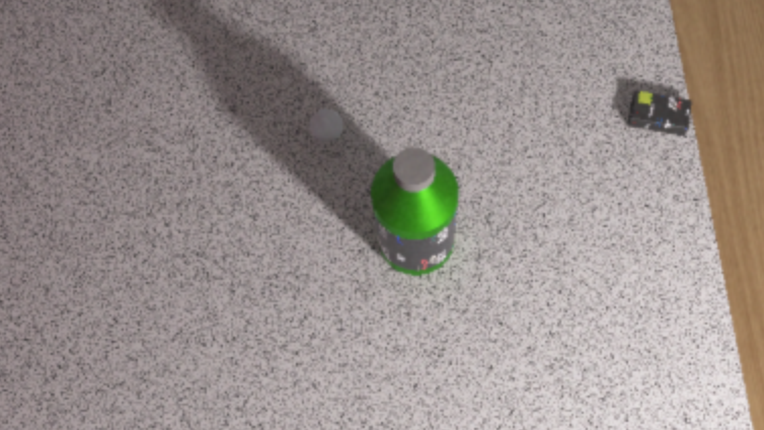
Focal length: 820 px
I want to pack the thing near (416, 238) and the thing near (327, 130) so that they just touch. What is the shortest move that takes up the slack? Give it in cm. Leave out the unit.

8.6

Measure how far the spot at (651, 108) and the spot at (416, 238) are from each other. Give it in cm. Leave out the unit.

27.7

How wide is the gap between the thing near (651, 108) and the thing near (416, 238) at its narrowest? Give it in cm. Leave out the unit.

19.3

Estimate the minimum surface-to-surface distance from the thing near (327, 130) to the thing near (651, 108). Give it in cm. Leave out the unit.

26.6

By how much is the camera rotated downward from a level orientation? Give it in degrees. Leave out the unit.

68

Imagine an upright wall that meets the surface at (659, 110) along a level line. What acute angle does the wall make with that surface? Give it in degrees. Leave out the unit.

89

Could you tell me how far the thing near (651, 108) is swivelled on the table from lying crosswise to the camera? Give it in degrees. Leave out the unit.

13

